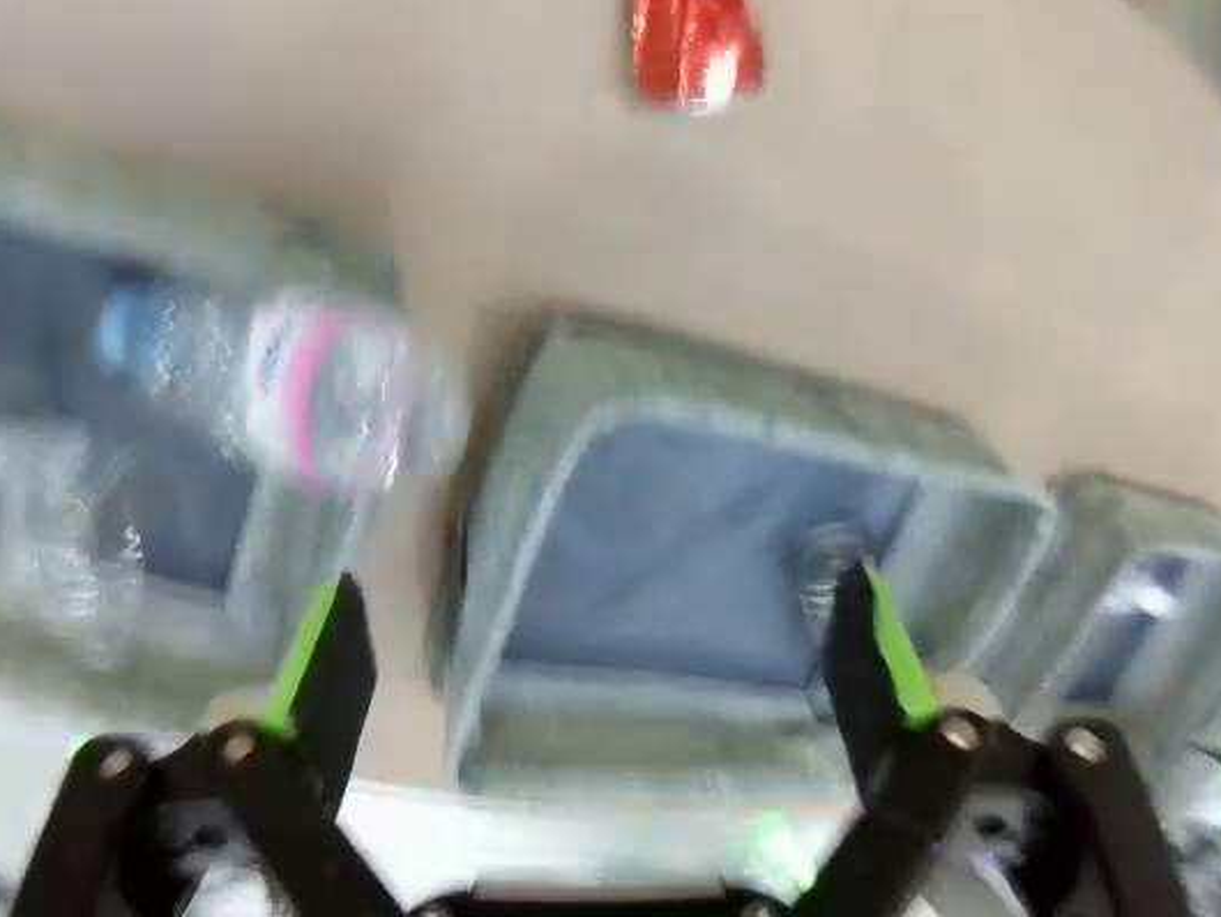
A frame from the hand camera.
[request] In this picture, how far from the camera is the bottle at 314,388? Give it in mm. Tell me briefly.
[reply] Measured from the camera, the bottle at 314,388 is 241mm away.
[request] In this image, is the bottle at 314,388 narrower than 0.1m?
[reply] yes
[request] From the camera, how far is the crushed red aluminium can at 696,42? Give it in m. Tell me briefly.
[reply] The crushed red aluminium can at 696,42 appears at a camera distance of 0.296m.
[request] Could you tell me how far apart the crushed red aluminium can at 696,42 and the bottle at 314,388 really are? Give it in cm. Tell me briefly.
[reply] Going straight from the crushed red aluminium can at 696,42 to the bottle at 314,388 covers 18.8cm.
